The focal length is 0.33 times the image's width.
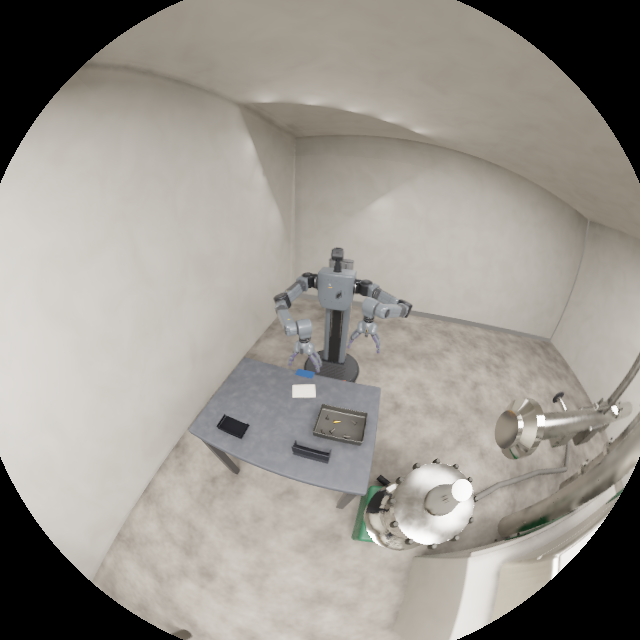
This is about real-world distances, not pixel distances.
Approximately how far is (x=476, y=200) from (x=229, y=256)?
389.7 centimetres

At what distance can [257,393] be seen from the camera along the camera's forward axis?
1.200 meters

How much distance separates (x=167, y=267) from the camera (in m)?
1.284

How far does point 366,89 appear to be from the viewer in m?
1.055

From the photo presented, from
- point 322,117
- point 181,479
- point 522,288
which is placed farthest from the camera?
point 522,288

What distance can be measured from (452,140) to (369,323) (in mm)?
3090

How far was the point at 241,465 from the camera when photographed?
141.6 centimetres

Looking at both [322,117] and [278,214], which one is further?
[278,214]

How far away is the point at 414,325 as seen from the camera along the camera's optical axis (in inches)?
133.24

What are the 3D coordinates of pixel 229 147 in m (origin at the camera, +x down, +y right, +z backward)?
(-1.738, -0.912, -1.468)

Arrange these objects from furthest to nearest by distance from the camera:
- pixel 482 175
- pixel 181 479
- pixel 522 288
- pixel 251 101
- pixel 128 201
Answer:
pixel 522 288 → pixel 482 175 → pixel 251 101 → pixel 181 479 → pixel 128 201

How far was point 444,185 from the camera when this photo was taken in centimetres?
253.7

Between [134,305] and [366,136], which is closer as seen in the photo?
[134,305]

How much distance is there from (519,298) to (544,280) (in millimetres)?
808

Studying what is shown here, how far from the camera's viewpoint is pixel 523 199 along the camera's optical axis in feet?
6.670

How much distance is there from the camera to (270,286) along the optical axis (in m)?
3.095

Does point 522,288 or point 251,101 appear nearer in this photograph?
point 251,101

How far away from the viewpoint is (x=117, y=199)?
698mm

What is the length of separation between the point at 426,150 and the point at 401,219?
1362mm

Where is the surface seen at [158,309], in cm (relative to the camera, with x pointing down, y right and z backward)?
(-8.0, -123.2, -126.9)

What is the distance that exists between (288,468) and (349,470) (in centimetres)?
28.8

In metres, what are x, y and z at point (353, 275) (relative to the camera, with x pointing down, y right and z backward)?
(-0.331, 0.249, -1.525)

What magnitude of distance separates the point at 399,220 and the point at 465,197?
1311 millimetres
